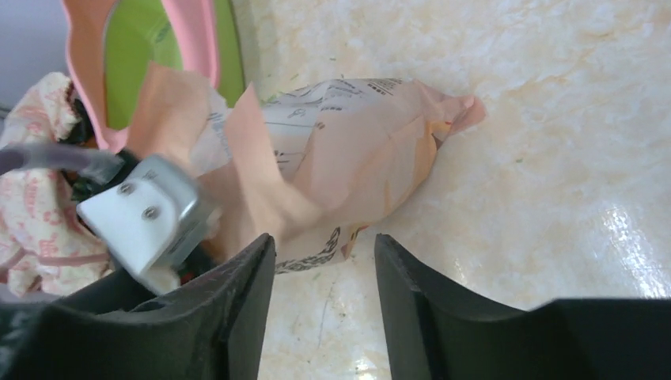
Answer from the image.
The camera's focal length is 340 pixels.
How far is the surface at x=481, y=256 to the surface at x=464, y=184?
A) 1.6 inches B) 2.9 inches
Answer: B
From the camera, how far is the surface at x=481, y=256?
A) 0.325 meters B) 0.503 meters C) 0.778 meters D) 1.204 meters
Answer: A
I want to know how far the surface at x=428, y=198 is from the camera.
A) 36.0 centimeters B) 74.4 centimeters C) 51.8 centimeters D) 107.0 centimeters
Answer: A
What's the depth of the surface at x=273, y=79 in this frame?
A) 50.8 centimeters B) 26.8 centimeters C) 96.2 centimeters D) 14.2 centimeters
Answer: A
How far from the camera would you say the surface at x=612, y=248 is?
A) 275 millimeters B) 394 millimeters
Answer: A
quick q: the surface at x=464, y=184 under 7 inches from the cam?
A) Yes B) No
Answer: B
